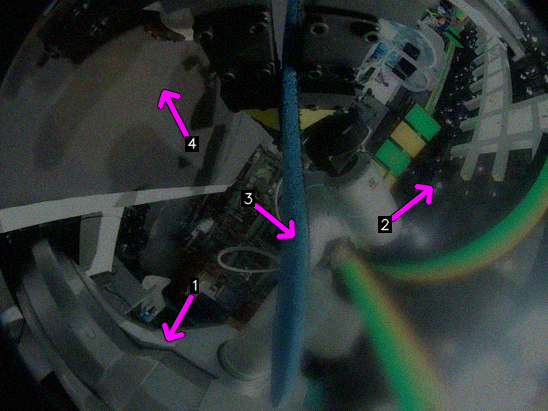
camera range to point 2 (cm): 497.7
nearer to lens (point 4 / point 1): point 4
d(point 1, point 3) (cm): 48.6
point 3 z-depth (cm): 6.0
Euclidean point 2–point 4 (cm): 716.2
